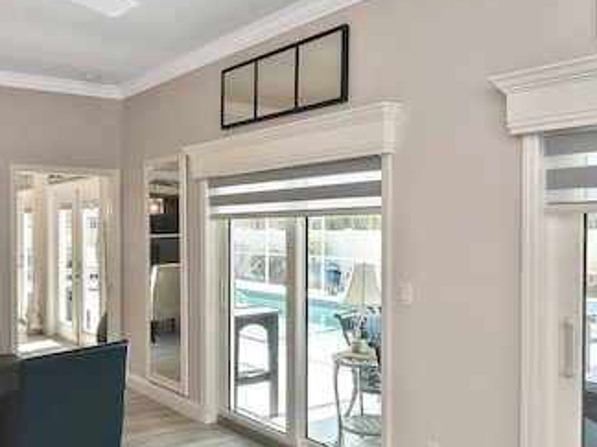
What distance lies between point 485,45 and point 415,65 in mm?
402

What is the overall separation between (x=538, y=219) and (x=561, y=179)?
0.60ft

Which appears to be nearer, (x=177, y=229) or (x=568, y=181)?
(x=568, y=181)

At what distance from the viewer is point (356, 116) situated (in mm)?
3517

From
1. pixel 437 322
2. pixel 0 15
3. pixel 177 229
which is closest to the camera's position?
pixel 437 322

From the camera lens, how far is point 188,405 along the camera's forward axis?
5.12 m

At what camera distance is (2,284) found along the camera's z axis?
5.54 m

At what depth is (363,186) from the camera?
11.9 ft

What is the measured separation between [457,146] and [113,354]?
2088 mm

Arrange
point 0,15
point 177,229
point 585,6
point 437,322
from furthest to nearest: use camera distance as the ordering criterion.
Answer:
point 177,229 > point 0,15 > point 437,322 > point 585,6

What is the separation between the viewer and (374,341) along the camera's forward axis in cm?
393

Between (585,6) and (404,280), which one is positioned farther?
(404,280)

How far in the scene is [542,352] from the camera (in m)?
2.79

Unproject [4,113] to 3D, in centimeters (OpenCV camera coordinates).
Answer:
(-258, -97, 561)

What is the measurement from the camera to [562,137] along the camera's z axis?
2.73 meters

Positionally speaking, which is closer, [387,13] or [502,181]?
[502,181]

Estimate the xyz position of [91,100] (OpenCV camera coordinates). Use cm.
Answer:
(-196, -116, 609)

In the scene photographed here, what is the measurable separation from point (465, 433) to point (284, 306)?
164cm

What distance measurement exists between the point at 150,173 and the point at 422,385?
3.39 meters

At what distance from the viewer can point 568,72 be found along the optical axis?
2.58 m

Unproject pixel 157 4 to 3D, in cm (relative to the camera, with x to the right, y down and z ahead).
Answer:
(-86, -132, 396)

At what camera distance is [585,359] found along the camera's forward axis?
2.77 metres

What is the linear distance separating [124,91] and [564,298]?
15.2 feet
